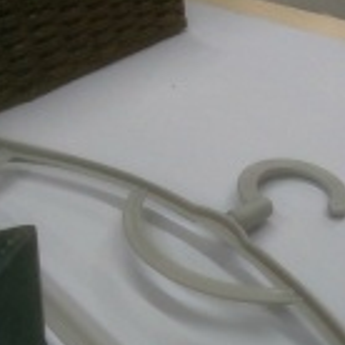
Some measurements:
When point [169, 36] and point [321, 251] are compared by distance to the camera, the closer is point [321, 251].
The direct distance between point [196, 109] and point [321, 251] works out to 7 inches.
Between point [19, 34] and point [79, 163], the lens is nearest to point [79, 163].
